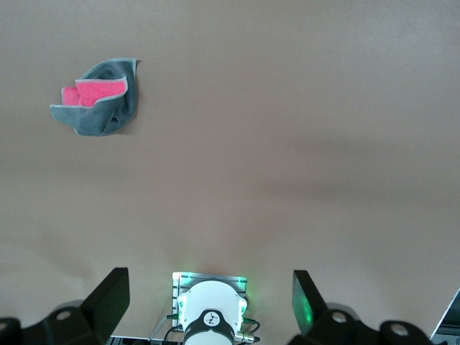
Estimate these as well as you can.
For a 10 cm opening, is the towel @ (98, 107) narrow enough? no
